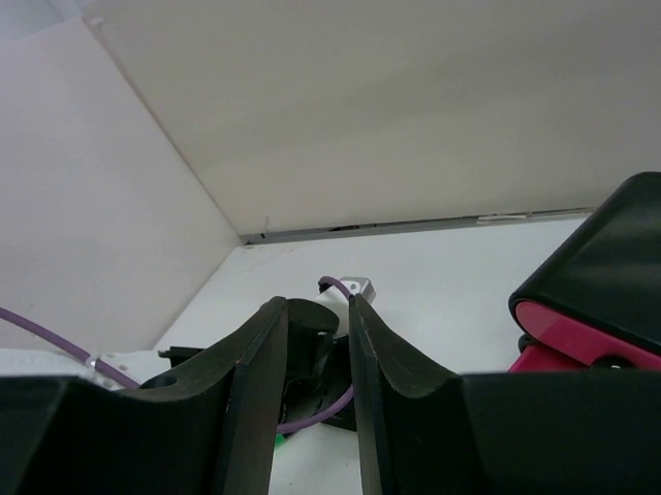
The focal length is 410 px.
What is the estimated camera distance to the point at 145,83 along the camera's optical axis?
32.65 inches

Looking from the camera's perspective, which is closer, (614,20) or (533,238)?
(614,20)

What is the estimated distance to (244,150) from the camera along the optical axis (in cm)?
85.6

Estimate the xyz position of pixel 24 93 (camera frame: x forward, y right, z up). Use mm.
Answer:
(681, -520, 265)

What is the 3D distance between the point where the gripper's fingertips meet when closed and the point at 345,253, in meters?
0.670

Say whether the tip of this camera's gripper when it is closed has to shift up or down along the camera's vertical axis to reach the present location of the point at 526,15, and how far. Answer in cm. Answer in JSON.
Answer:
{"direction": "up", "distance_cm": 32.4}

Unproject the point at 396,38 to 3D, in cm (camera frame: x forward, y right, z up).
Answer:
(60.2, 9.4, 31.5)

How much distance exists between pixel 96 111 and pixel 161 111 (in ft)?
0.421

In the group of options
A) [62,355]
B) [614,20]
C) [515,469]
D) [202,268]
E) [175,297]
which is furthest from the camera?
[202,268]

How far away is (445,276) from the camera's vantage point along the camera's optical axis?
64.7 centimetres

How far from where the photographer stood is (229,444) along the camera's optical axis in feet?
0.222

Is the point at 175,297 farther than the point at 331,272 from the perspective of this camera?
Yes

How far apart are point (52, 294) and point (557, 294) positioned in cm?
76.8

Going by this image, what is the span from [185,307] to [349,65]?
2.039 ft

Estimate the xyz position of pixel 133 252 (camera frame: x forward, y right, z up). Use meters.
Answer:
(0.828, -0.405, -0.003)

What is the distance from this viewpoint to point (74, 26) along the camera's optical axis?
75.1 centimetres

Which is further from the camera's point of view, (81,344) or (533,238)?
(81,344)

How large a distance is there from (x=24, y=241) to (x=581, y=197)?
92.1 centimetres

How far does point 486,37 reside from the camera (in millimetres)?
557

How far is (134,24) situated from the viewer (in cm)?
74.6

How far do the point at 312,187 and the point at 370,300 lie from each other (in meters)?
0.452

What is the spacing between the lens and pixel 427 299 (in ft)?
2.059

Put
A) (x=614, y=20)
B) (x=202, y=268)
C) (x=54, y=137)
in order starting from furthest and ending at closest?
(x=202, y=268)
(x=54, y=137)
(x=614, y=20)

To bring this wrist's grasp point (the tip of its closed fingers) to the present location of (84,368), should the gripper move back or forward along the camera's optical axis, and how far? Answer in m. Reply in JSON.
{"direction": "forward", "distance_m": 0.140}

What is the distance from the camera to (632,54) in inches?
20.06

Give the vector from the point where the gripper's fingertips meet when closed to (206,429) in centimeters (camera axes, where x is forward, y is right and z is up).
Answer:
(-9.3, -1.2, -0.6)

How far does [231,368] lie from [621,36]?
2.085 feet
